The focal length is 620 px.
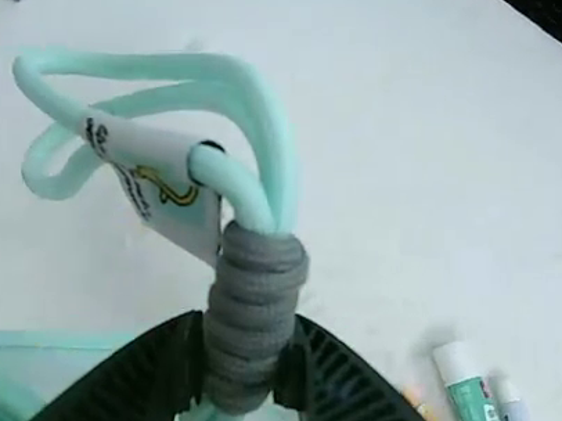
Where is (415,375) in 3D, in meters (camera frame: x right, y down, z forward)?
(0.077, 0.095, 0.359)

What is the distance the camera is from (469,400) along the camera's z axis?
1.131ft

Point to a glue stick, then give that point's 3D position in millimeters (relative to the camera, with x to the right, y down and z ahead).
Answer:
[474, 413], at (105, 110, 342)

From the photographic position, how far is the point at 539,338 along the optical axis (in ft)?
1.24

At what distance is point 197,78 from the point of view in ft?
0.45

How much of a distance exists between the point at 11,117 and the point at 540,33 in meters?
0.38

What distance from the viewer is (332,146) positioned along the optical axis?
0.42 metres

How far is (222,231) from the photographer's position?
121 mm

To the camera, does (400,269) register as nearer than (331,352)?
No

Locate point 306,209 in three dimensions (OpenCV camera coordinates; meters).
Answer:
(0.016, 0.000, 0.394)

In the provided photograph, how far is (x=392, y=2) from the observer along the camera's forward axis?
1.555 ft

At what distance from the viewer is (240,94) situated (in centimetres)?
12.7

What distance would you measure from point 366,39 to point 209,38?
113 millimetres

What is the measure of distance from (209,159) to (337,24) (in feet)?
1.22

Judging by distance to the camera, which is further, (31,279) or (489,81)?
(489,81)

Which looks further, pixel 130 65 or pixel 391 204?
pixel 391 204

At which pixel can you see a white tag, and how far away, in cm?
[141,180], 12.8 cm

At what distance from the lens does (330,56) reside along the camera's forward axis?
17.60 inches

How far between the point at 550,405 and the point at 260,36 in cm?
30.1
